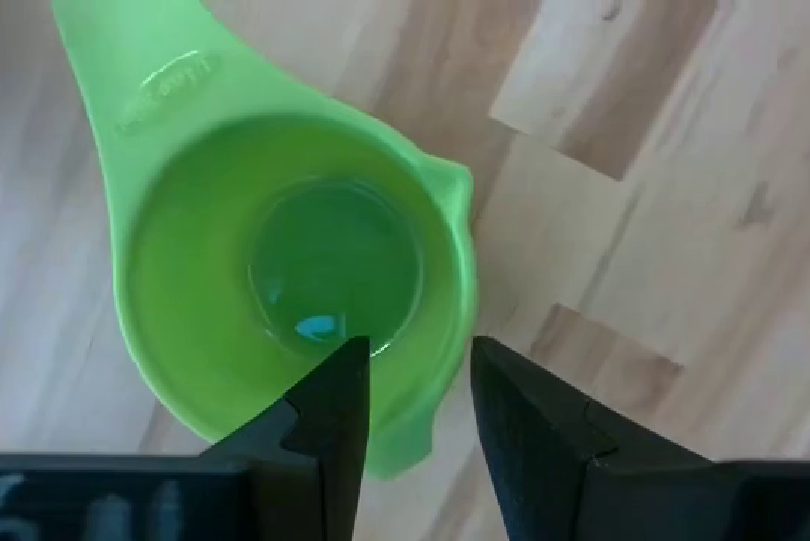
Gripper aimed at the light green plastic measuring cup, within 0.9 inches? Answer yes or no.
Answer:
No
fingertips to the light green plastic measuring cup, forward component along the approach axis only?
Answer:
1.7 inches
